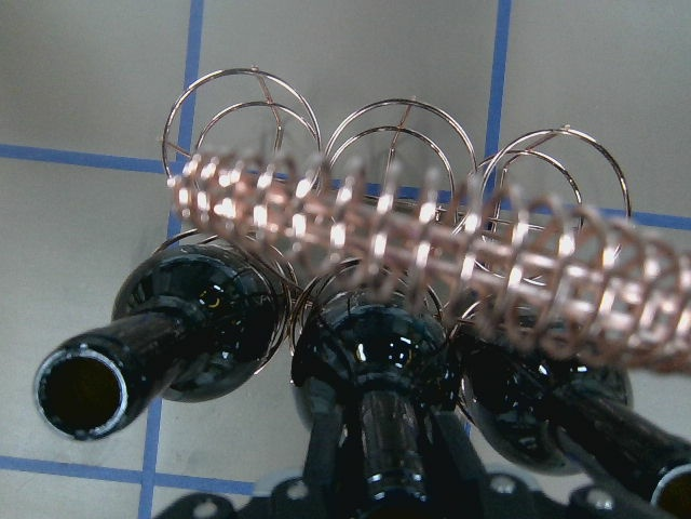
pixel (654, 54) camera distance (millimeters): 386
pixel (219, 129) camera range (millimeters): 383
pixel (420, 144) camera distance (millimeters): 383
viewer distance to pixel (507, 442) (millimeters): 228
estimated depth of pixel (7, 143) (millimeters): 382
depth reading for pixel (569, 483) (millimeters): 382
